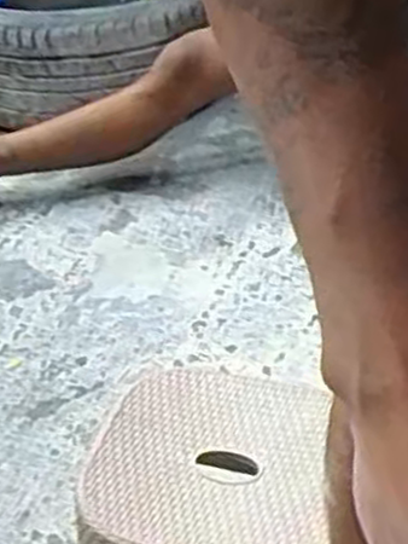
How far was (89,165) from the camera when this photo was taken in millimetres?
1616

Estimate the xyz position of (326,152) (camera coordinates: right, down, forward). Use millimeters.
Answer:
(41, -40, 308)

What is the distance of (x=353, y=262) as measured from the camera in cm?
30.1

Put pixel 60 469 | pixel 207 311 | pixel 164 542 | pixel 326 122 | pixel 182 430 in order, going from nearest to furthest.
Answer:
pixel 326 122
pixel 164 542
pixel 182 430
pixel 60 469
pixel 207 311

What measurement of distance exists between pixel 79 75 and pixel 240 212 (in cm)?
37.0

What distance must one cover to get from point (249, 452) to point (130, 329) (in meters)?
0.438

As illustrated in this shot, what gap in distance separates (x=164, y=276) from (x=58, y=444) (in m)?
0.347

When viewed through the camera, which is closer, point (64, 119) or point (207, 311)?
point (207, 311)

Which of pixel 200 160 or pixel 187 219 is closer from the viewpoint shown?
pixel 187 219

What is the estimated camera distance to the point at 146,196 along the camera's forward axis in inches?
59.67

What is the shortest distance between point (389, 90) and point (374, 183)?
0.035 m

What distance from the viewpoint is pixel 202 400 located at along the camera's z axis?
901 millimetres

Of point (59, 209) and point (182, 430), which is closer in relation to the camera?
point (182, 430)

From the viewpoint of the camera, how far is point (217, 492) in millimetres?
808

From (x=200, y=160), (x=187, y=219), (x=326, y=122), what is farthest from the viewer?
(x=200, y=160)

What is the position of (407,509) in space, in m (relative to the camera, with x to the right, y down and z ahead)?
(0.065, 0.076, 0.292)

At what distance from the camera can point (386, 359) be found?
0.296m

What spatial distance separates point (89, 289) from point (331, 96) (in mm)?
1044

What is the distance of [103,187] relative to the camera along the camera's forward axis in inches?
61.09

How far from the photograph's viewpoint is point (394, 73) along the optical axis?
317 mm

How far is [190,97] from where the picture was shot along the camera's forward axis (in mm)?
1528

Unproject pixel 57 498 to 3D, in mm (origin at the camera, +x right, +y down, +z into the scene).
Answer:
(-164, 253, 1018)

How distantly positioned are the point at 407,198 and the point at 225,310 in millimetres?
976
